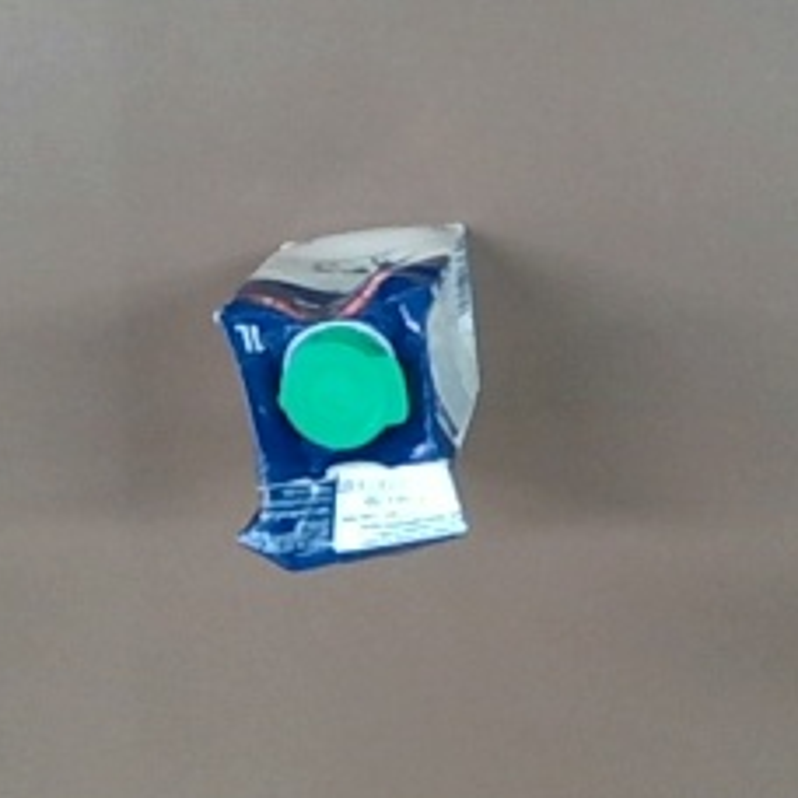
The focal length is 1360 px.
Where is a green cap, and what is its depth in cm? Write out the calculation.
Pixel: (341, 390)
Edge pixels: (311, 327), (369, 443)
Apparent span = √((369 − 311)² + (443 − 327)²) = 130 px
Actual span ≈ 3.4 cm
Depth = focal length × actual span / apparent span = 1360 × 3.4 / 130 = 35.6 cm
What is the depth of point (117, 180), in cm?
54.7
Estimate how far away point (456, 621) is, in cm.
57.9
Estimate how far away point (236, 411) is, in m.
0.565
